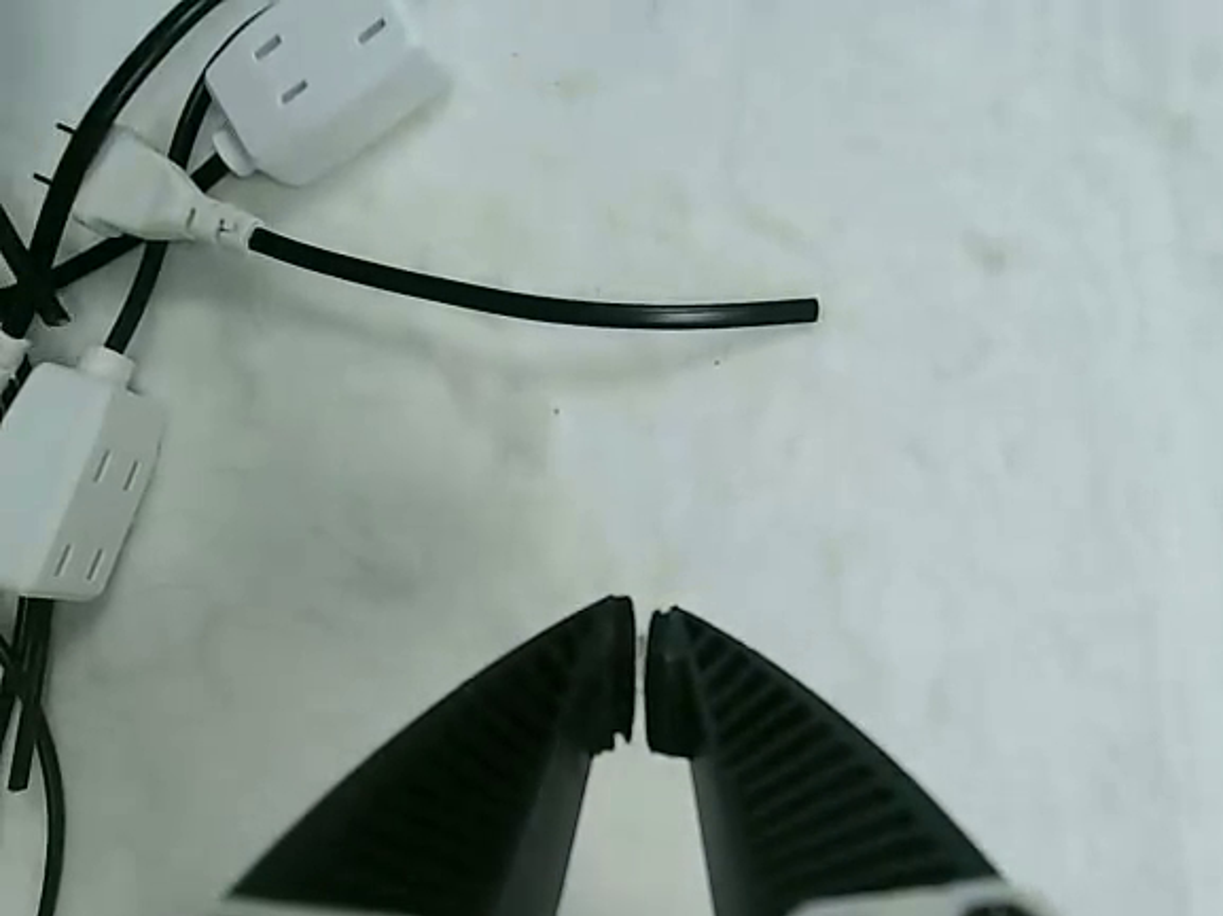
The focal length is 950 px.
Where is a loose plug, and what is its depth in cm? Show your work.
Position in the image: (149, 191)
Endpoints: (89, 167), (209, 243)
Size in the image = sqrt((209 - 89)**2 + (243 - 167)**2) = 142 px
True size ~ 3.2 cm
Depth = focal length * true size / size in the image = 950 * 3.2 / 142 = 21.4 cm
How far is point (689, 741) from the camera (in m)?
0.12
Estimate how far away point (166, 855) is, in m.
0.22
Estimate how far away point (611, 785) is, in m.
0.21
